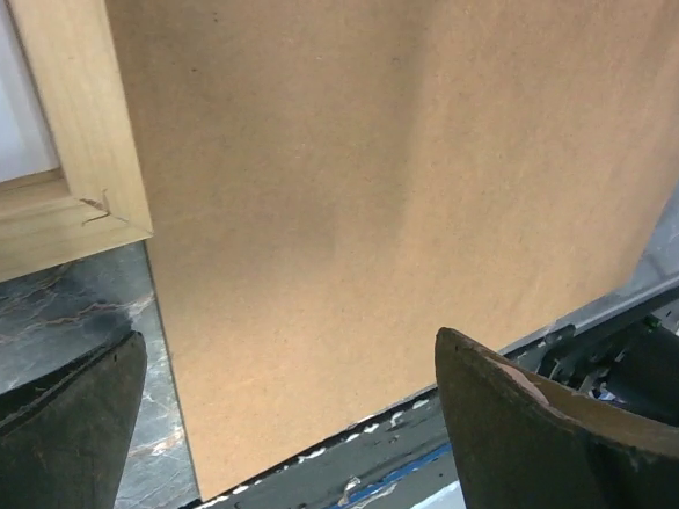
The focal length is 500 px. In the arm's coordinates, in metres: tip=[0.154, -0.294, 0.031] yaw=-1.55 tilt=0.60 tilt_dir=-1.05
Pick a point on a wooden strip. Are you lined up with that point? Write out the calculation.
Wooden strip: pixel (63, 26)
Going straight down, the gripper lands at: (250, 300)
Error right in the image: about -0.039 m
Error up in the image: about 0.088 m
Image right, in the arm's axes = (cos(yaw), sin(yaw)) = (cos(-1.55), sin(-1.55)) = (0.021, -1.000)
Image up, in the arm's axes = (-sin(yaw), cos(yaw)) = (1.000, 0.021)
Move = error right * image right + error up * image up = -0.039 * (0.021, -1.000) + 0.088 * (1.000, 0.021) = (0.087, 0.041) m
New position = tip + move = (0.154, -0.294) + (0.087, 0.041) = (0.241, -0.253) m
Length of the move = sqrt(0.087^2 + 0.041^2) = 0.096 m
Lined up (within 0.02 m)? 0.096 >= 0.02, so no
